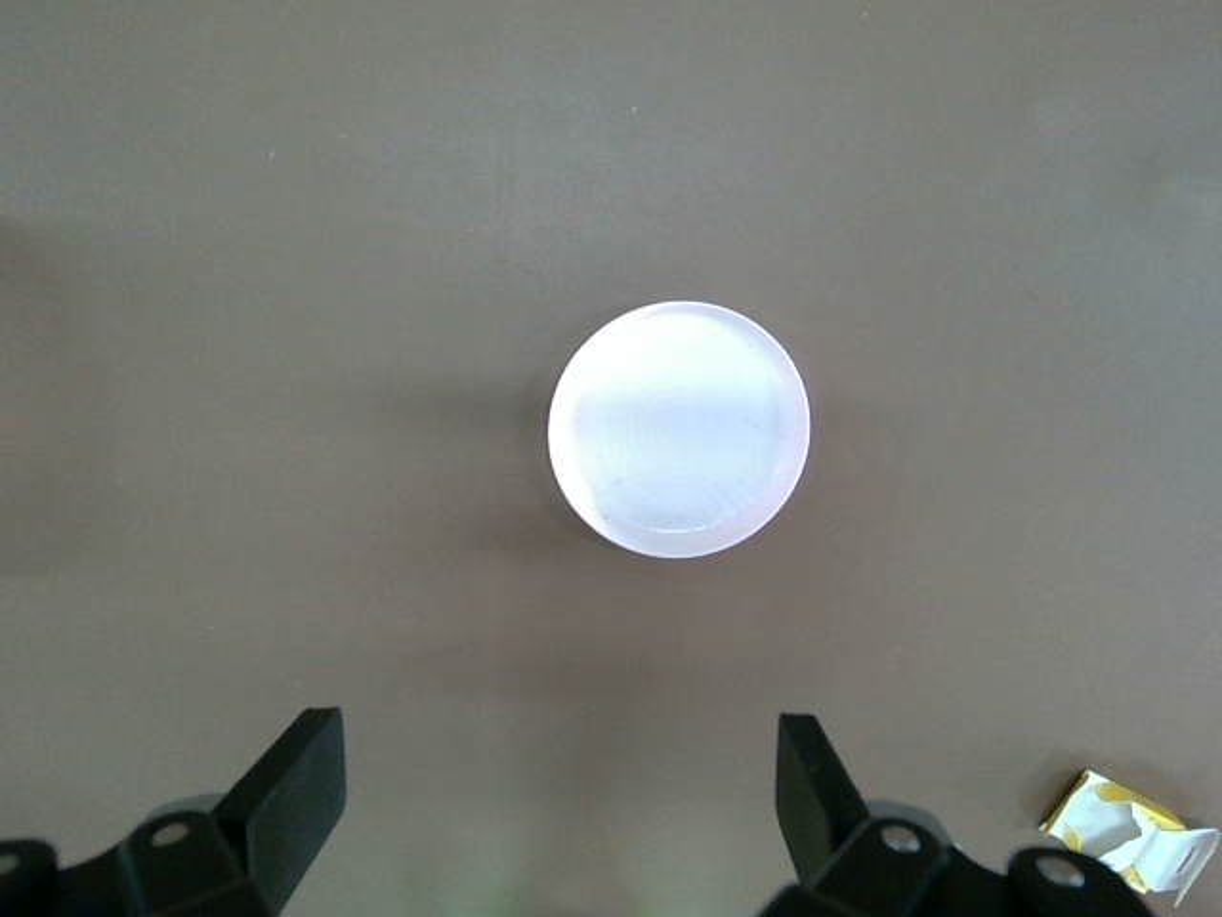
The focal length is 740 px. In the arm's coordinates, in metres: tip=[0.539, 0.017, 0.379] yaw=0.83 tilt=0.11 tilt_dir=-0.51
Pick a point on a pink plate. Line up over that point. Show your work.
Pink plate: at (678, 428)
Going straight down, the gripper lands at: (582, 430)
Offset right in the picture ≈ 0.069 m
Offset up in the picture ≈ 0.000 m
Picture right, in the arm's axes = (cos(yaw), sin(yaw)) = (cos(0.83), sin(0.83)) = (0.675, 0.738)
Picture up, in the arm's axes = (-sin(yaw), cos(yaw)) = (-0.738, 0.675)
Move = offset right · picture right + offset up · picture up = 0.069 · (0.675, 0.738) + 0.000 · (-0.738, 0.675) = (0.047, 0.051) m
New position = tip + move = (0.539, 0.017) + (0.047, 0.051) = (0.586, 0.068) m
Length of the move = √(0.047² + 0.051²) = 0.069 m
Lined up already (within 0.02 m)? 0.069 ≥ 0.02, so no
